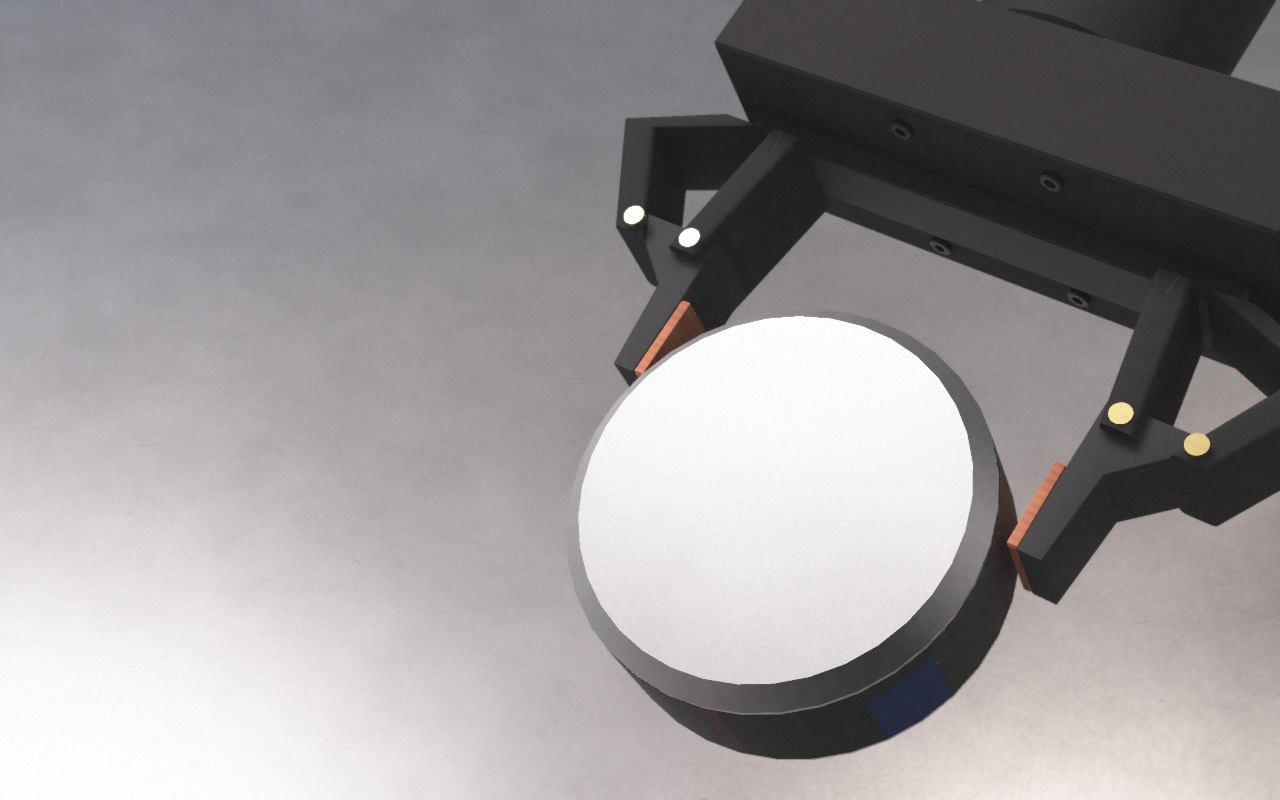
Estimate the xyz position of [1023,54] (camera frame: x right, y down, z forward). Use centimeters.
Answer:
(7.6, -6.8, 37.2)

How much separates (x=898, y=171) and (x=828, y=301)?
487 mm

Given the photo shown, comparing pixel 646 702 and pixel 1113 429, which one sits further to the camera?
pixel 646 702

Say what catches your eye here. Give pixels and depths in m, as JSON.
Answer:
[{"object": "can", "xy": [795, 534], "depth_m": 0.350}]

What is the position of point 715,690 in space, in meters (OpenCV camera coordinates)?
(0.014, 0.053, 0.342)

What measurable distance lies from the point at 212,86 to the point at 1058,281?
0.674 m

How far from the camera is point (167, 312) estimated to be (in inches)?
33.34

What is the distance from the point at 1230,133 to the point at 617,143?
62.7 centimetres

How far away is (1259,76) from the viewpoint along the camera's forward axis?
1038 mm

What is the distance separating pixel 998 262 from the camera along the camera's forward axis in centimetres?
41.0

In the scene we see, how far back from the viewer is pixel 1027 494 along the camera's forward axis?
79.9cm

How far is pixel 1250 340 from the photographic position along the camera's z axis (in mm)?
352

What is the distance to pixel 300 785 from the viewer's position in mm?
673

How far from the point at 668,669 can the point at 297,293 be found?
0.549 meters

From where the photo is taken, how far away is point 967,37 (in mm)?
378

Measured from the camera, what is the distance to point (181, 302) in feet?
2.796

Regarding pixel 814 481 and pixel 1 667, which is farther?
pixel 1 667

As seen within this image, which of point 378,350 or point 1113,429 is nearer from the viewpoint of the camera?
point 1113,429
